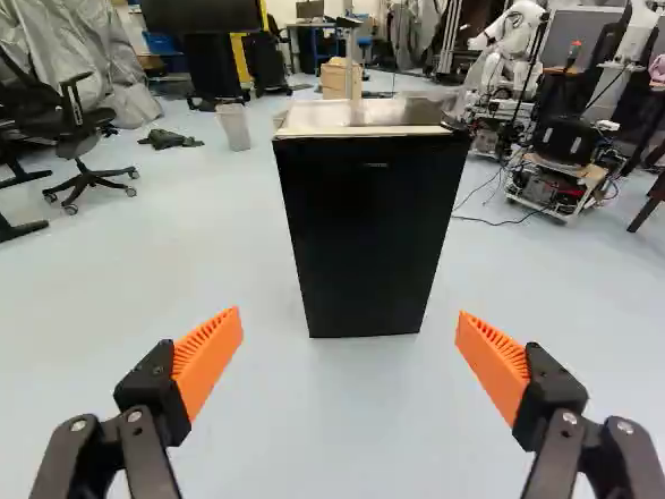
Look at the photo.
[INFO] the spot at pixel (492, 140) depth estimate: 2.29 m
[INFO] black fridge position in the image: (369, 234)
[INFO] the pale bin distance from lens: 2.72 m
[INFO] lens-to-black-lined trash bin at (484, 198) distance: black-lined trash bin not visible
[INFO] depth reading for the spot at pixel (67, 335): 1.19 m
